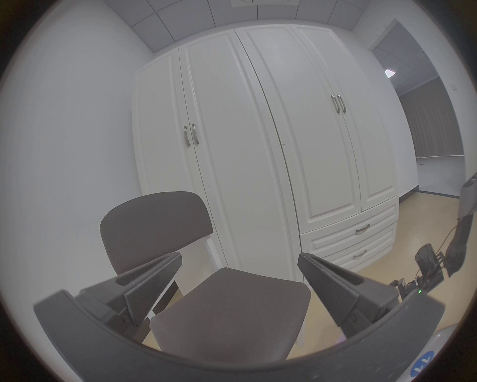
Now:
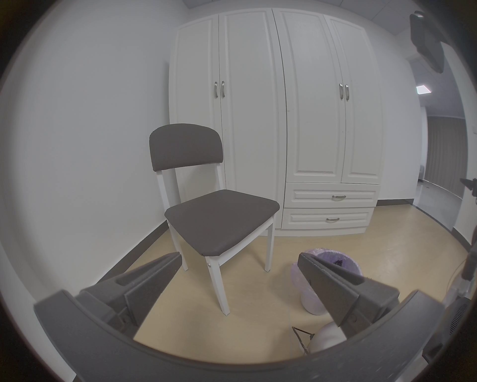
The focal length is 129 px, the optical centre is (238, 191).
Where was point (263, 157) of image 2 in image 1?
[265, 211]
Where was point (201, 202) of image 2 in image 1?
[195, 306]
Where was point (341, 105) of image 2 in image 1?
[340, 120]
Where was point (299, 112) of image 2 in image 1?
[297, 142]
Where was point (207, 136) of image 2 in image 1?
[186, 205]
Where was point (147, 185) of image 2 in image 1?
hidden
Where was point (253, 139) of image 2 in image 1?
[247, 191]
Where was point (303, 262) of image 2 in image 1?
on the gripper
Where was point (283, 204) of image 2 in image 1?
hidden
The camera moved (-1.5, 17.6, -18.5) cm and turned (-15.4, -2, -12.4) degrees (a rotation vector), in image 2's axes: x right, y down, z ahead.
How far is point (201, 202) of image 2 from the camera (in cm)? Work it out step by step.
In image 1: (195, 306)
Lens distortion: too large to triangulate
Depth: about 56.8 cm
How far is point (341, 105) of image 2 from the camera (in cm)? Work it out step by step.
In image 1: (340, 120)
Lens distortion: too large to triangulate
Depth: about 57.2 cm
